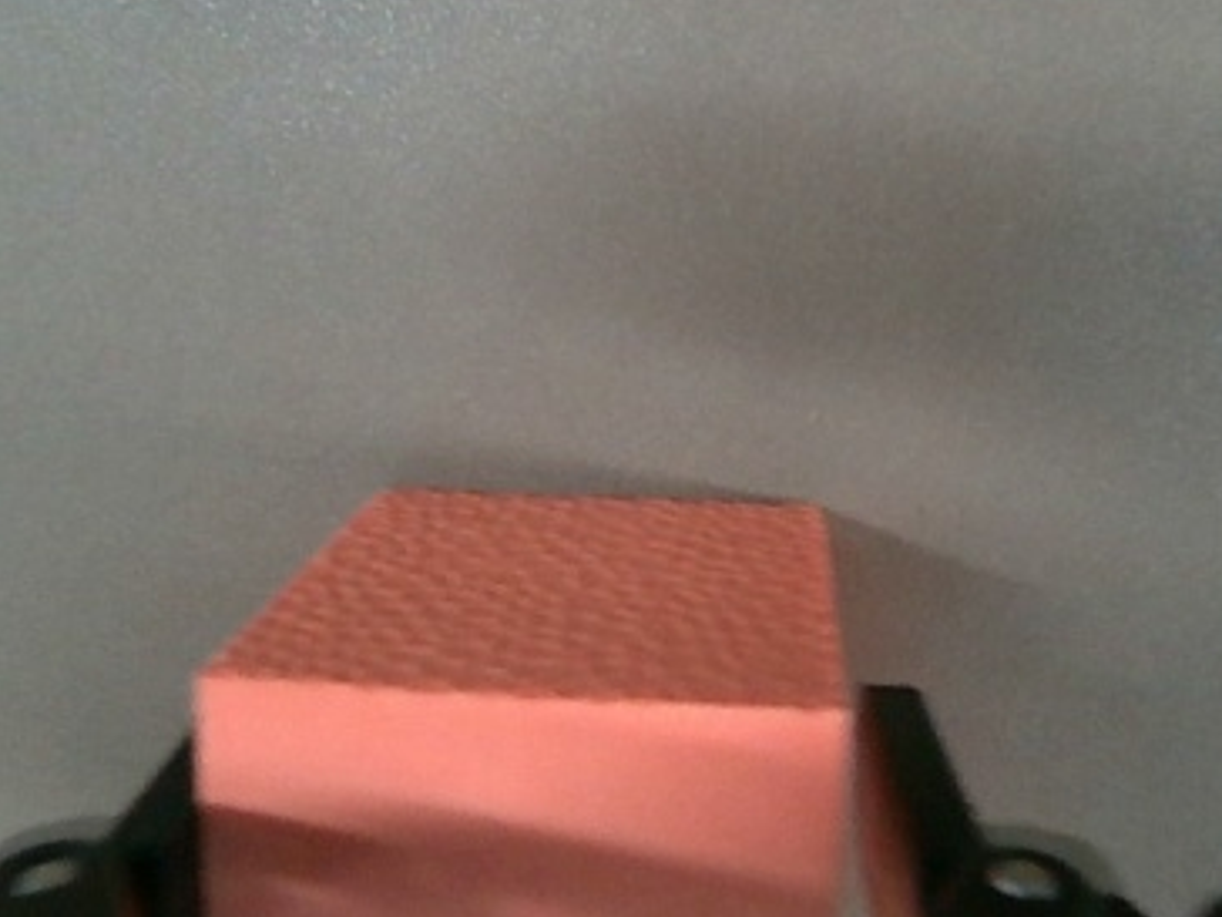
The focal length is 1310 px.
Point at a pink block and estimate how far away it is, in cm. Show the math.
Location: (525, 747)
Endpoints: (199, 789), (844, 789)
Span in pixels = 844 − 199 = 645 px
Physical span ≈ 6.0 cm
Depth = focal length × physical span ÷ span in pixels = 1310 × 6.0 ÷ 645 = 12.2 cm
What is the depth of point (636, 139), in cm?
16.9
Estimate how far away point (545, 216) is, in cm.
17.1
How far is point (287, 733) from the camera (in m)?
0.120
